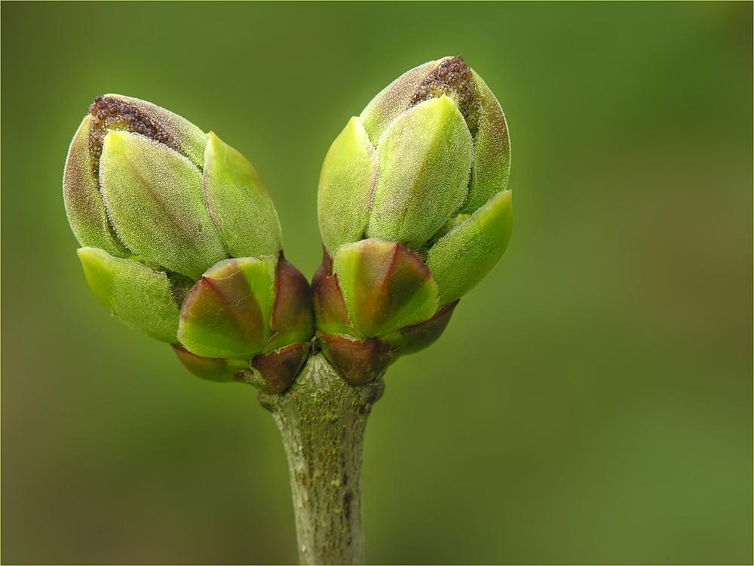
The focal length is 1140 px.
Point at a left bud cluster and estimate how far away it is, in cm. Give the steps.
Pixel: (185, 244)
Opposite edges: (88, 112), (289, 384)
Size in pixels = √((289 - 88)² + (384 - 112)²) = 338 px
Real size ≈ 1.4 cm
Distance from the camera = focal length · real size / size in pixels = 1140 · 1.4 / 338 = 4.7 cm
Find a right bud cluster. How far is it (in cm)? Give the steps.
Pixel: (409, 216)
Opposite edges: (353, 383), (461, 59)
Size in pixels = √((461 - 353)² + (383 - 59)²) = 342 px
Real size ≈ 1.4 cm
Distance from the camera = focal length · real size / size in pixels = 1140 · 1.4 / 342 = 4.7 cm
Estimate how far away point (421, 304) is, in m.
0.048
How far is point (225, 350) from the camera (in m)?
0.048
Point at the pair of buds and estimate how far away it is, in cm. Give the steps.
Pixel: (229, 229)
Opposite edges: (78, 253), (510, 205)
Size in pixels = √((510 - 78)² + (253 - 205)²) = 435 px
Real size ≈ 1.8 cm
Distance from the camera = focal length · real size / size in pixels = 1140 · 1.8 / 435 = 4.7 cm
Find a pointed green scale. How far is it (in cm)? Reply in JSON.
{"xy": [421, 172], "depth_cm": 4.6}
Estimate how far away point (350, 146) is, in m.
0.047
